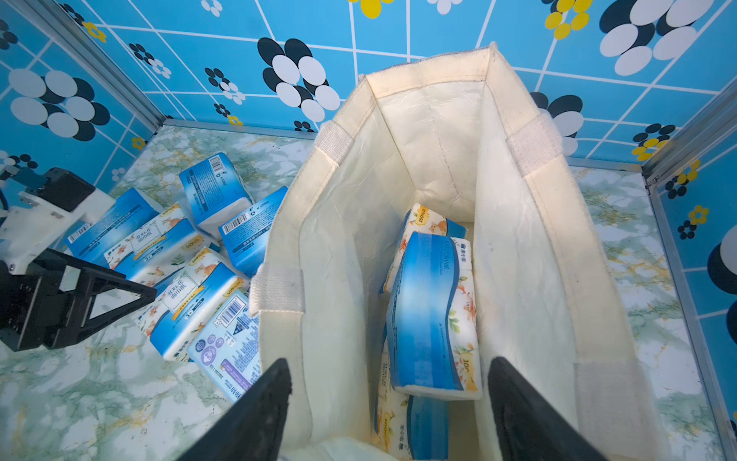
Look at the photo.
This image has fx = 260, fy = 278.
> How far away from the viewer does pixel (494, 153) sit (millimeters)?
~224mm
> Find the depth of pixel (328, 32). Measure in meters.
~0.449m
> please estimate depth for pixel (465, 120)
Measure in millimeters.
~282mm
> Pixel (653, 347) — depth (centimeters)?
~35.0cm
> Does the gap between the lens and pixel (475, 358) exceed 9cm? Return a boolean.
true
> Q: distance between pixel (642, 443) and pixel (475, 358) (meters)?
~0.111m
